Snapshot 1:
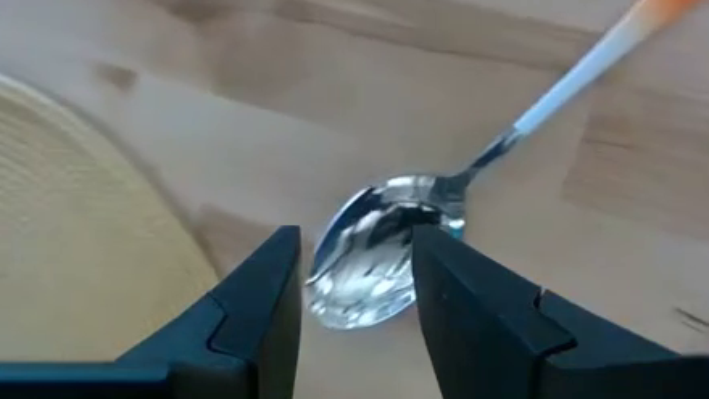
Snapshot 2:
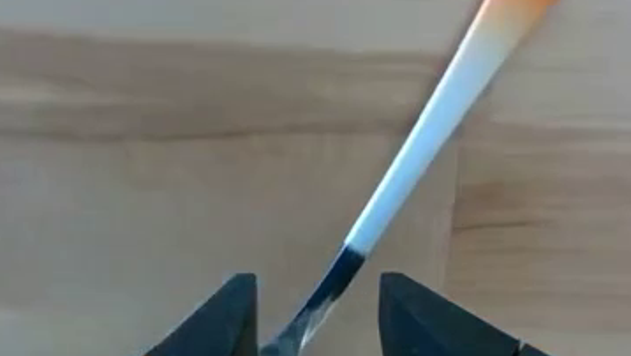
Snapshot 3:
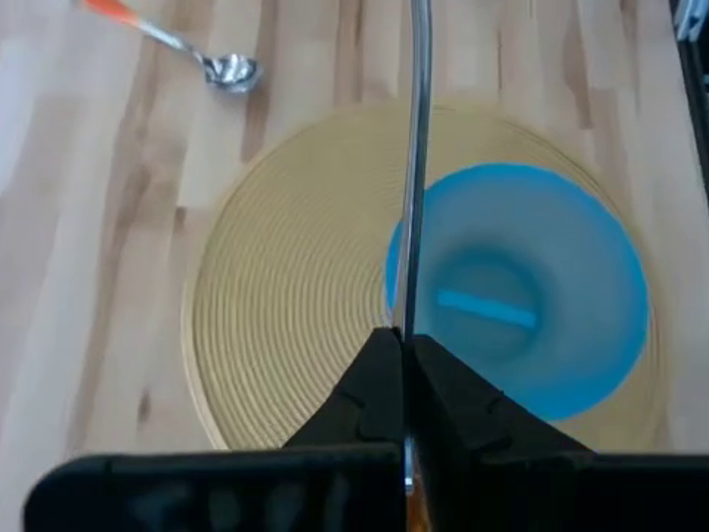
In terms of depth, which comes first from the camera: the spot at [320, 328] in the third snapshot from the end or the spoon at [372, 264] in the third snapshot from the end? spoon at [372, 264] in the third snapshot from the end
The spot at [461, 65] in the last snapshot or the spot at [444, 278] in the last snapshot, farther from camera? spot at [461, 65] in the last snapshot
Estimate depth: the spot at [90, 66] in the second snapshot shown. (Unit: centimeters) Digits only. 11.4
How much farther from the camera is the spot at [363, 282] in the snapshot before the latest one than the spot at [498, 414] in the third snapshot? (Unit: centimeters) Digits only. 5.5
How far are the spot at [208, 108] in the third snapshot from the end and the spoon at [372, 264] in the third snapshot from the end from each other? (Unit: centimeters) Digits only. 9.0
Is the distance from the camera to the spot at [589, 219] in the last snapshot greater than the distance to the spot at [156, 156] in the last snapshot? no
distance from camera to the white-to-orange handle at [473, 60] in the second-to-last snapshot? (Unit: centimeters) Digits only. 11.8
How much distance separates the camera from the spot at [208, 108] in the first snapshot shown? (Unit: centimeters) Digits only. 20.6
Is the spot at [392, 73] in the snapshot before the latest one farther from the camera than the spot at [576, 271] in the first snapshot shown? no
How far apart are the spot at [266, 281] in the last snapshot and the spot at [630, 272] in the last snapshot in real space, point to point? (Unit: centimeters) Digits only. 25.6
